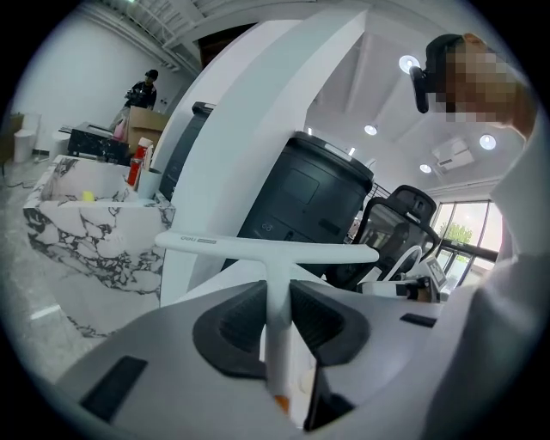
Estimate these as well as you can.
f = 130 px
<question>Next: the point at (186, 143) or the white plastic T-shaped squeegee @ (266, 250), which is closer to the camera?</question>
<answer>The white plastic T-shaped squeegee @ (266, 250).</answer>
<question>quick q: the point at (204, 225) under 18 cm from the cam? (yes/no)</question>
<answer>No.</answer>
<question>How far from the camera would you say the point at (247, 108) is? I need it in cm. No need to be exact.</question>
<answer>Approximately 31 cm.</answer>
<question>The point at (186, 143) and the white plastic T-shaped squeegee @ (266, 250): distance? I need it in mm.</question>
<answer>Approximately 982 mm.</answer>
